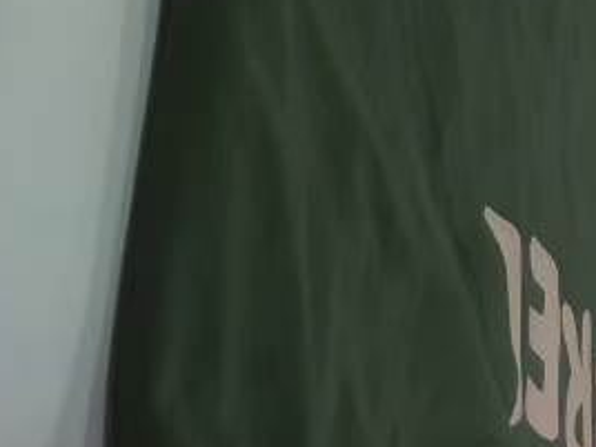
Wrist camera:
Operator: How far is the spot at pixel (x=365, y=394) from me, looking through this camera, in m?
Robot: The camera is separated from the spot at pixel (x=365, y=394) by 0.252 metres.
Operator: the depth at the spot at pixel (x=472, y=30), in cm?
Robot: From the lens, the spot at pixel (x=472, y=30) is about 34.0 centimetres away.
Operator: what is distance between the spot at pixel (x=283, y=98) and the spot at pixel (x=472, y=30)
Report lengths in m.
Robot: The distance from the spot at pixel (x=283, y=98) to the spot at pixel (x=472, y=30) is 0.132 metres.
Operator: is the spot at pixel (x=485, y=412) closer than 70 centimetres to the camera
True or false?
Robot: True
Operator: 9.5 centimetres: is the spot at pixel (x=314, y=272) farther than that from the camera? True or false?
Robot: True
